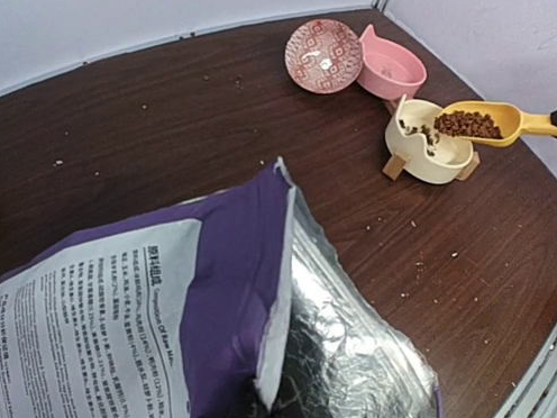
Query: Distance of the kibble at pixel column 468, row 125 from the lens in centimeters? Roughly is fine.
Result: 44 cm
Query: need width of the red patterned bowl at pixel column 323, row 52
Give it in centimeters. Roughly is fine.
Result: 12 cm
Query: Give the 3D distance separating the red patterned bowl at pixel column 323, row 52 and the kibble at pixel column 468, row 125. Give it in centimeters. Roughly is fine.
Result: 25 cm
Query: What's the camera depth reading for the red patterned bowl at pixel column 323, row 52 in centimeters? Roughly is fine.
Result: 57 cm
